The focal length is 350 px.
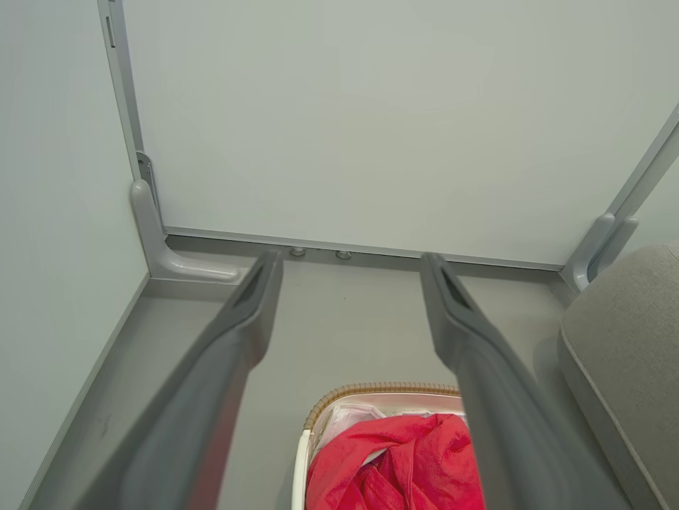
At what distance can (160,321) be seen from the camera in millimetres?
616

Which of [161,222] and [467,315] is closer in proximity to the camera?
[467,315]

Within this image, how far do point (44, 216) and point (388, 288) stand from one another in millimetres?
612

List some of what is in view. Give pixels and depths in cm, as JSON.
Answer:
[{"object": "clothing", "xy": [395, 465], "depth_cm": 36.3}]

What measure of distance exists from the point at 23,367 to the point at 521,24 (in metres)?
0.760

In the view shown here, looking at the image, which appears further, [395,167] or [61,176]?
[395,167]

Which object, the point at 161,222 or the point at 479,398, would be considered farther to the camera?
the point at 161,222

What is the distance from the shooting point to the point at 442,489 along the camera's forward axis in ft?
1.148

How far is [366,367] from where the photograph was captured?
2.003 ft

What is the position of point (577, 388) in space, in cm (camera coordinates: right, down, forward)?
(39.2, 22.0, 55.4)

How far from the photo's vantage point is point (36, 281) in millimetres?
326

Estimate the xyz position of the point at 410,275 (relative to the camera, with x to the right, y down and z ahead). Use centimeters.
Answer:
(17.2, 4.7, 81.8)

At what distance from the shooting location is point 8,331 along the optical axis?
0.298m

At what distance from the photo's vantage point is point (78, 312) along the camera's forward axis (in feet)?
1.324

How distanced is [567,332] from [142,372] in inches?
27.77

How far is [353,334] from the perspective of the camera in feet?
2.171

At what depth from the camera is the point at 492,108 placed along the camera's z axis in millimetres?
574
